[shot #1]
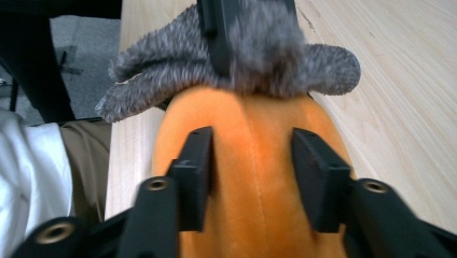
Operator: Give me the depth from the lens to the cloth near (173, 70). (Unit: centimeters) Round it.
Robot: 12 centimetres
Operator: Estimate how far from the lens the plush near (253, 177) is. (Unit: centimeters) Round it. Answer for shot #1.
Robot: 10 centimetres
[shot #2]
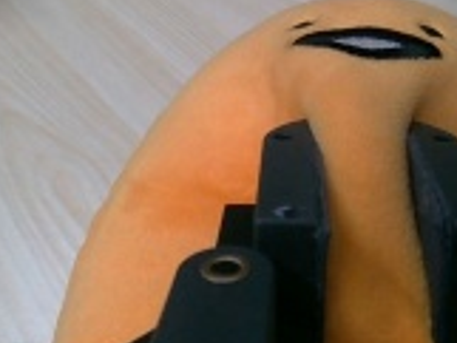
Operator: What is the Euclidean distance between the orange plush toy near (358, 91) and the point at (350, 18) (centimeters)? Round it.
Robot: 6 centimetres
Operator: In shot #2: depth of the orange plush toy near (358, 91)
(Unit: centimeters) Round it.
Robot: 10 centimetres
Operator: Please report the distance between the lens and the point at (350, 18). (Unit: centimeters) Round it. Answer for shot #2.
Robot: 15 centimetres
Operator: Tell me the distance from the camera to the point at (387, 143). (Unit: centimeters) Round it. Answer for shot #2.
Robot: 9 centimetres
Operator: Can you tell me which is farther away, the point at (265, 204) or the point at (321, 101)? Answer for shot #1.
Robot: The point at (321, 101)
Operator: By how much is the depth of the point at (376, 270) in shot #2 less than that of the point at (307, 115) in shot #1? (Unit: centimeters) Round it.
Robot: 3 centimetres
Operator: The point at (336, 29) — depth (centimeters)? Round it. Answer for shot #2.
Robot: 14 centimetres
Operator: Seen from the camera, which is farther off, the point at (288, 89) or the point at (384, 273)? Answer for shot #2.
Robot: The point at (288, 89)
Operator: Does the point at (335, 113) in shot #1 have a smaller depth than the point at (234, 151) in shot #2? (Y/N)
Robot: N
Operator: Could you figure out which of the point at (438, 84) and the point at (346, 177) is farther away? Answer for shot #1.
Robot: The point at (438, 84)
